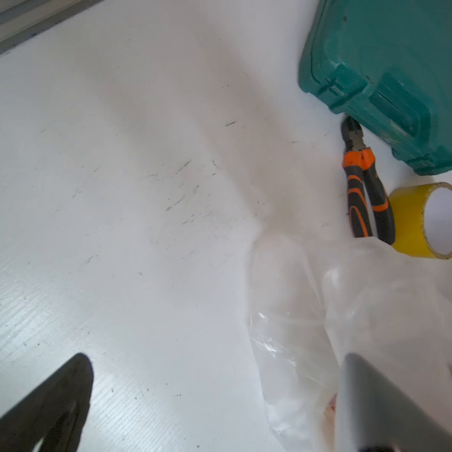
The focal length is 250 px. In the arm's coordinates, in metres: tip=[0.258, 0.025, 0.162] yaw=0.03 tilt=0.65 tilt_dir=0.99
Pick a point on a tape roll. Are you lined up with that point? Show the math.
Tape roll: at (420, 223)
Spot straight below the gripper: (153, 290)
Gap right in the image ~ 0.300 m
Gap up in the image ~ 0.062 m
Image right, in the arm's axes = (cos(yaw), sin(yaw)) = (cos(0.03), sin(0.03)) = (1.000, 0.030)
Image up, in the arm's axes = (-sin(yaw), cos(yaw)) = (-0.030, 1.000)
Move = gap right * image right + gap up * image up = 0.300 * (1.000, 0.030) + 0.062 * (-0.030, 1.000) = (0.298, 0.071) m
New position = tip + move = (0.258, 0.025) + (0.298, 0.071) = (0.556, 0.096) m
Distance to move = sqrt(0.298**2 + 0.071**2) = 0.306 m
Lined up (within 0.02 m)? 0.306 >= 0.02, so no
